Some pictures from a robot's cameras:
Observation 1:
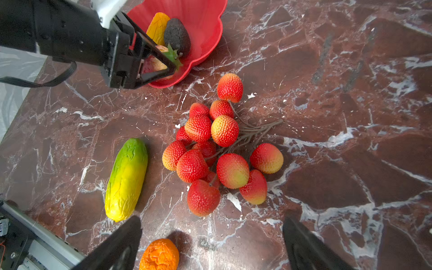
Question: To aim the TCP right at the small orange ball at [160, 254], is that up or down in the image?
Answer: down

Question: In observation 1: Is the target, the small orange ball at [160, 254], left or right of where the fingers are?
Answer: left

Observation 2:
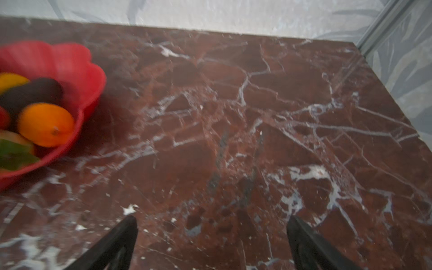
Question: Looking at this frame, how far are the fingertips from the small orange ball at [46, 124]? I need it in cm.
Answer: 21.9 centimeters

